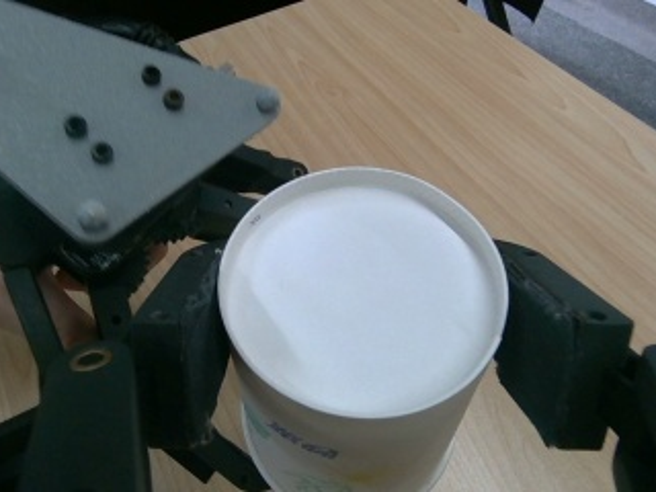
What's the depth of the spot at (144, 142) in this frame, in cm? 10.6 centimeters
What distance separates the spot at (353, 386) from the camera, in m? 0.071 meters
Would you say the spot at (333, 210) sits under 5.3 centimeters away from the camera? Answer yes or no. No
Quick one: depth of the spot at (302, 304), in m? 0.079 meters
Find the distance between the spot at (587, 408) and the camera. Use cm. 7.3 centimeters
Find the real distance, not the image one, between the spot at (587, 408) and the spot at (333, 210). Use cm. 5.6 centimeters
